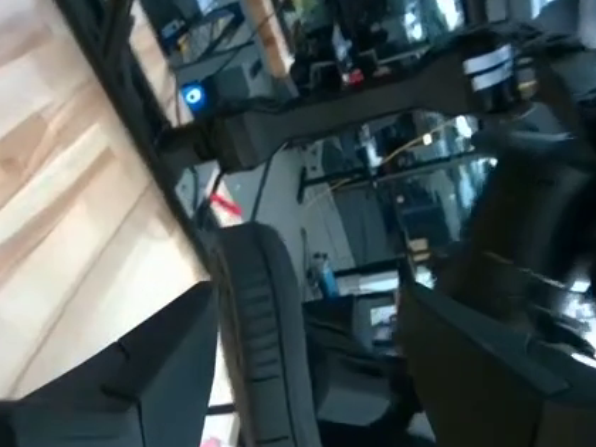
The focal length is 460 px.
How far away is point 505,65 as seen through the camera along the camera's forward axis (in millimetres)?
437

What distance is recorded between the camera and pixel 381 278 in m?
4.32

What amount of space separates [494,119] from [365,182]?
169.01 inches

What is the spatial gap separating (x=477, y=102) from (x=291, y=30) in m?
1.14

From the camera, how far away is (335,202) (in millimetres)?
4802

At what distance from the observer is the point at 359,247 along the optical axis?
15.821 ft

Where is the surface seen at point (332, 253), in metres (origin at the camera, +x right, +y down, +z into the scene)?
(0.356, 0.312, 4.884)

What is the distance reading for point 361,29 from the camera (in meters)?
4.24

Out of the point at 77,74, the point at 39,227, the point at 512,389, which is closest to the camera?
the point at 512,389

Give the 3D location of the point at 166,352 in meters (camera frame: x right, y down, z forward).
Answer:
(-0.020, 0.019, 0.068)

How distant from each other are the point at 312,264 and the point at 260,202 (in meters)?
1.15

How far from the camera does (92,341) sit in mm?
412

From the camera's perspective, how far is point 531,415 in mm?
64

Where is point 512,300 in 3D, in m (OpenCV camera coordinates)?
(0.089, 0.032, 0.197)

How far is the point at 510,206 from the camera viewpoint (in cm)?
20.4

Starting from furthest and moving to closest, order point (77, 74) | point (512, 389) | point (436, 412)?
point (77, 74)
point (436, 412)
point (512, 389)

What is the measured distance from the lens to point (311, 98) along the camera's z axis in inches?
20.17

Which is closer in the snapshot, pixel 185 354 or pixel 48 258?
pixel 185 354

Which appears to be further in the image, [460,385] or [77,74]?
[77,74]

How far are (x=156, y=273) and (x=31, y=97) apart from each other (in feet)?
0.75

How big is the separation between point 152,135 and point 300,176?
417.7cm

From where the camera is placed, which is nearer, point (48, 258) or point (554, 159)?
point (554, 159)
